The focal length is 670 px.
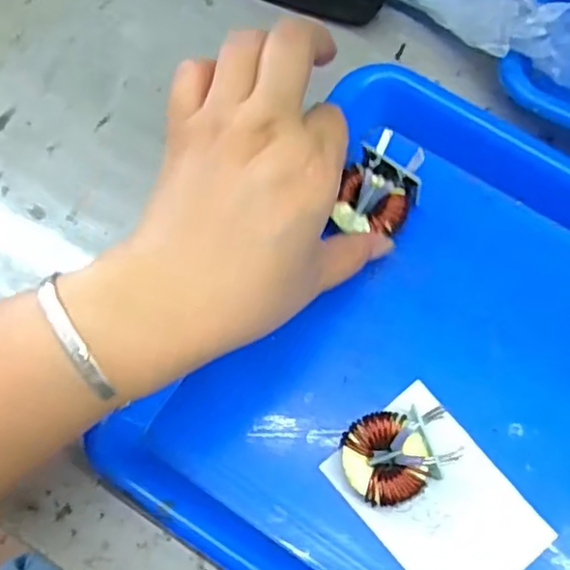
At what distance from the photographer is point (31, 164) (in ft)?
1.251

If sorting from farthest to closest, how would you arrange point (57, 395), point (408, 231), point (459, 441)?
point (408, 231) > point (459, 441) > point (57, 395)

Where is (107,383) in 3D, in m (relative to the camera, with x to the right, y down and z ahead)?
(-0.062, 0.035, 0.236)

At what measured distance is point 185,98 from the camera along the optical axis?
0.278m

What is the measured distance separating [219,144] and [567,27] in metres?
0.185

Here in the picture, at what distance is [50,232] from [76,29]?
12.7 centimetres

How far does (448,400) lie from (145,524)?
0.508ft

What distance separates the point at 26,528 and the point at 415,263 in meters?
0.227

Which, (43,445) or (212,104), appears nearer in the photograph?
(43,445)

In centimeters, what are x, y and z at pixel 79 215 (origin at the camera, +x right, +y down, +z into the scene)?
(-10.9, -3.6, 36.6)

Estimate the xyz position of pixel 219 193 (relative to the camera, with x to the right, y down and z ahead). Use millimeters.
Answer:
(-24, -34, 257)

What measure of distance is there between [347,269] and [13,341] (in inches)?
5.69

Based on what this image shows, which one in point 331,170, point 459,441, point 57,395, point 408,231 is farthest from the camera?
point 408,231

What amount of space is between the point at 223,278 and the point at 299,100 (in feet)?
0.265

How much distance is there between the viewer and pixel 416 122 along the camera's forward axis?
0.359 metres

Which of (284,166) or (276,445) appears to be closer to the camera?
(284,166)

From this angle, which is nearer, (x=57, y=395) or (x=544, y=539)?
(x=57, y=395)

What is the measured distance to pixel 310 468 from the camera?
1.023ft

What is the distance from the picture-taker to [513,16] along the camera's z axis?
1.073 ft

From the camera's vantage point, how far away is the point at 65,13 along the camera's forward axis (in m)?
0.413

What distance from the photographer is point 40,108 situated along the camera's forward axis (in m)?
0.393

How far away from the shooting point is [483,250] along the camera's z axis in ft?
1.139

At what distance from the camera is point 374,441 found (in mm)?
294
